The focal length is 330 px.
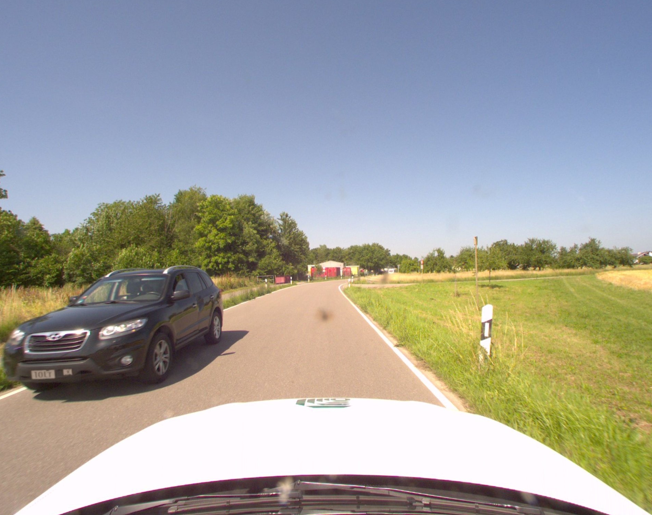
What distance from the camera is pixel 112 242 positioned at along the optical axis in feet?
141

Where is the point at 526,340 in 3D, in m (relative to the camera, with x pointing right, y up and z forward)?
(5.63, -2.32, 9.46)

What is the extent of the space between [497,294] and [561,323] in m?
18.0

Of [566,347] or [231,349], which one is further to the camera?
[566,347]

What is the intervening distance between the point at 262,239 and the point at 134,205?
2411 centimetres

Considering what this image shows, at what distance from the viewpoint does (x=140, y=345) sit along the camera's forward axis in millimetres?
4941

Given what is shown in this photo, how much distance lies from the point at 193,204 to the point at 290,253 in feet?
65.4

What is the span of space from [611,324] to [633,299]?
10329 millimetres

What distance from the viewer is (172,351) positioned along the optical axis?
538cm

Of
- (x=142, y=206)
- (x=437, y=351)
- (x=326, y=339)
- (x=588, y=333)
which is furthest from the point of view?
(x=142, y=206)

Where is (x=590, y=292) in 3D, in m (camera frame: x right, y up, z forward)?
(19.39, -2.53, 24.99)

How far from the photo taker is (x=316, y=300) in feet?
61.2

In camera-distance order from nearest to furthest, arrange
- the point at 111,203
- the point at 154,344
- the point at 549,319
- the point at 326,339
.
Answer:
the point at 154,344
the point at 326,339
the point at 549,319
the point at 111,203

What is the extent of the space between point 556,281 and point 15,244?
61413mm

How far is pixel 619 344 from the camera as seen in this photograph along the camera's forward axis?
28.4ft

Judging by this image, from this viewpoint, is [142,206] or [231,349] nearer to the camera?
[231,349]

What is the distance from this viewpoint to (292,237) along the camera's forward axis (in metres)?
64.1

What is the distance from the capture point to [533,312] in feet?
55.3

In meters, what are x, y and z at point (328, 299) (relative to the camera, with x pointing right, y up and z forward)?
(0.05, -2.40, 19.06)

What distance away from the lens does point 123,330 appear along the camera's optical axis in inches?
176

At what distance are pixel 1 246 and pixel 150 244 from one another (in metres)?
14.5

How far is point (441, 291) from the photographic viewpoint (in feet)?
101

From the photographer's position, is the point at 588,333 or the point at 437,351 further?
the point at 588,333
